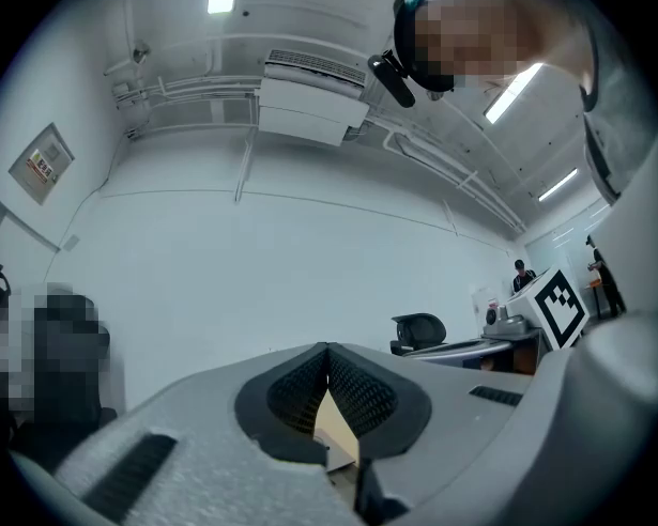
Q1. Which is nearer in depth, pixel (x=275, y=123) or pixel (x=453, y=283)?
A1. Pixel (x=275, y=123).

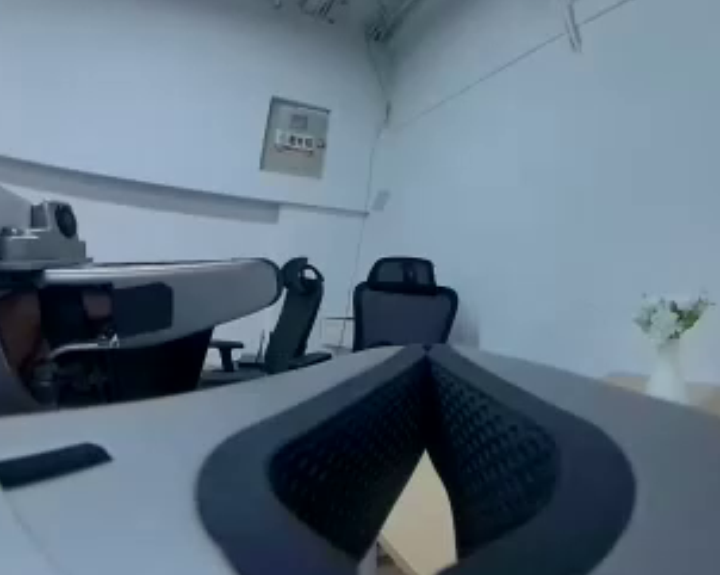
Q2. Which is nearer in depth, pixel (x=327, y=41) or pixel (x=396, y=280)?
A2. Pixel (x=396, y=280).

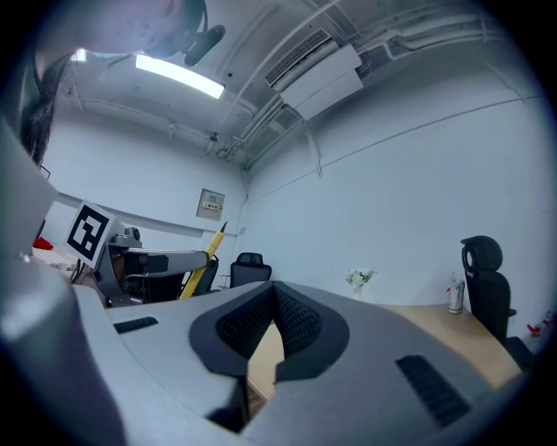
Q3. Which is nearer in depth, pixel (x=294, y=179) or pixel (x=199, y=163)?
A3. Pixel (x=294, y=179).

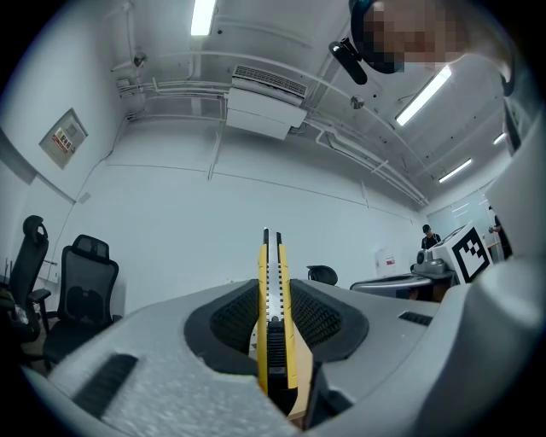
Q4. Which is nearer in depth, pixel (x=163, y=283) or pixel (x=304, y=259)?
A4. Pixel (x=163, y=283).

